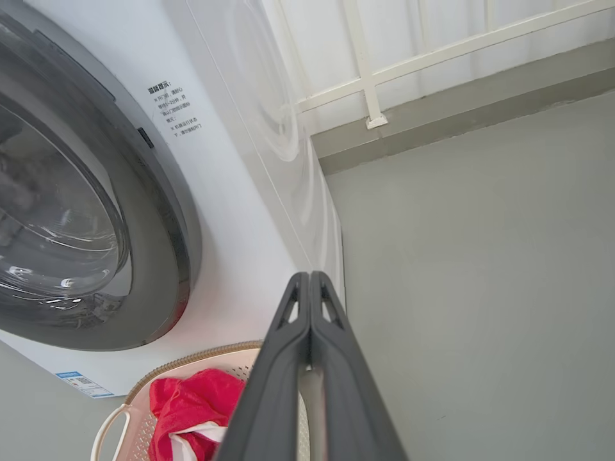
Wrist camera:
How far from point x=229, y=322 is the white railing at x=364, y=70? Roughly is fine.
Answer: around 920 mm
does point x=229, y=322 sit closer to the lens than the white railing at x=364, y=70 does
Yes or no?
Answer: yes
How far is it from point x=541, y=187 over to point x=261, y=36? Roughly is fine.
Answer: around 685 mm
Looking at this photo, what's the depth of point x=541, y=187? Roughly is fine.
Answer: around 720 mm
300 mm — is point x=526, y=366 closer than that to the camera? Yes or no?
Answer: no
please estimate depth for point x=31, y=326
Roughly is fine.
Answer: around 442 mm
